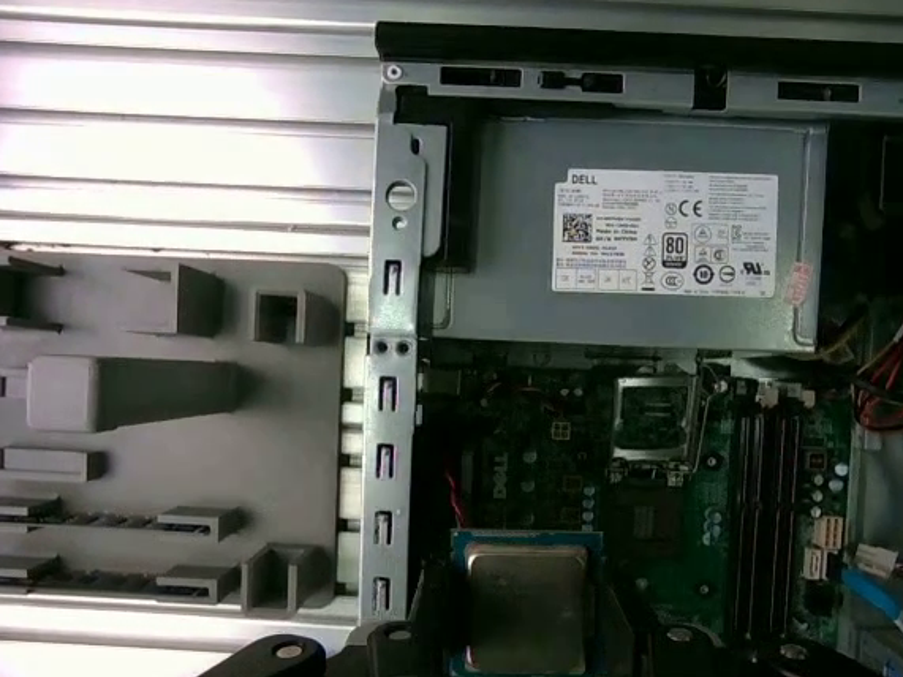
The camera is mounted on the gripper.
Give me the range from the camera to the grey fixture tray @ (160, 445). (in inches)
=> The depth is 14.7 inches.
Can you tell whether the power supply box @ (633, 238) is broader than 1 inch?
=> Yep
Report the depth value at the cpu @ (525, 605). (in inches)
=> The cpu @ (525, 605) sits about 6.0 inches away.
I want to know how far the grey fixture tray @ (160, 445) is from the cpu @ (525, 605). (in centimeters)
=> Around 30.7 centimeters, point to point.
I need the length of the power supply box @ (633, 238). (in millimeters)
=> That's around 121 millimeters.
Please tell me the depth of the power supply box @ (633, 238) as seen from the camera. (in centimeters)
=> Somewhere near 21.7 centimeters.
